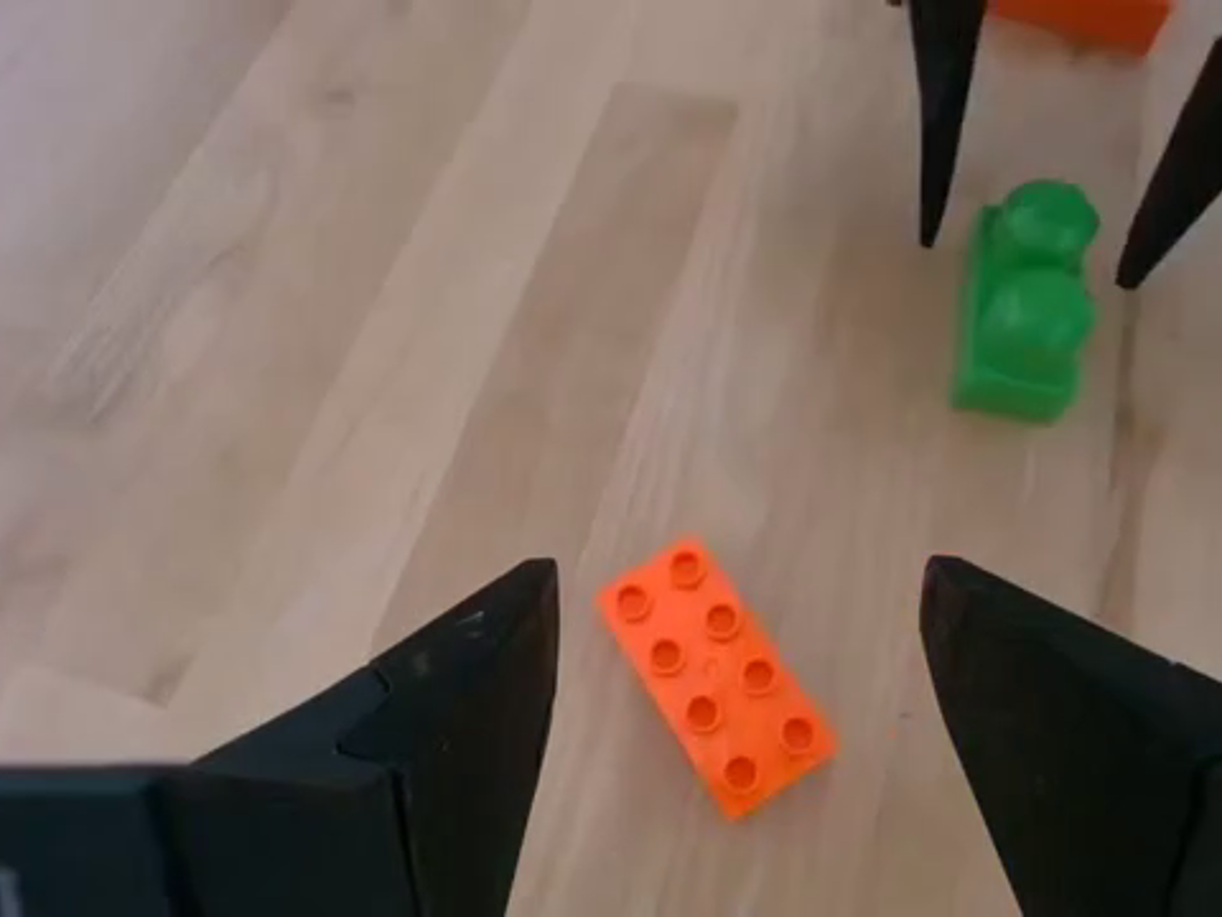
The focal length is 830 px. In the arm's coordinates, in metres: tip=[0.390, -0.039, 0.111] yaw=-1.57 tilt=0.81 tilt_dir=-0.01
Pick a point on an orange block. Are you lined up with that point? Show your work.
Orange block: pixel (739, 711)
Going straight down, the gripper lands at: (709, 725)
Gap right in the image ≈ 0.007 m
Gap up in the image ≈ 0.004 m
Image right, in the arm's axes = (cos(yaw), sin(yaw)) = (cos(-1.57), sin(-1.57)) = (0.001, -1.000)
Image up, in the arm's axes = (-sin(yaw), cos(yaw)) = (1.000, 0.001)
Move = gap right * image right + gap up * image up = 0.007 * (0.001, -1.000) + 0.004 * (1.000, 0.001) = (0.004, -0.007) m
New position = tip + move = (0.390, -0.039) + (0.004, -0.007) = (0.394, -0.046) m
Distance to move = sqrt(0.004^2 + (-0.007)^2) = 0.008 m
Lined up (within 0.02 m)? 0.008 < 0.02, so yes
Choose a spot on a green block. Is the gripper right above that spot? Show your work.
Green block: pixel (1027, 304)
Going straight down, the gripper lands at: (709, 725)
Gap right in the image ≈ 0.086 m
Gap up in the image ≈ 0.103 m
Image right, in the arm's axes = (cos(yaw), sin(yaw)) = (cos(-1.57), sin(-1.57)) = (0.001, -1.000)
Image up, in the arm's axes = (-sin(yaw), cos(yaw)) = (1.000, 0.001)
Move = gap right * image right + gap up * image up = 0.086 * (0.001, -1.000) + 0.103 * (1.000, 0.001) = (0.103, -0.086) m
New position = tip + move = (0.390, -0.039) + (0.103, -0.086) = (0.493, -0.125) m
Distance to move = sqrt(0.103^2 + (-0.086)^2) = 0.134 m
Lined up (within 0.02 m)? 0.134 >= 0.02, so no
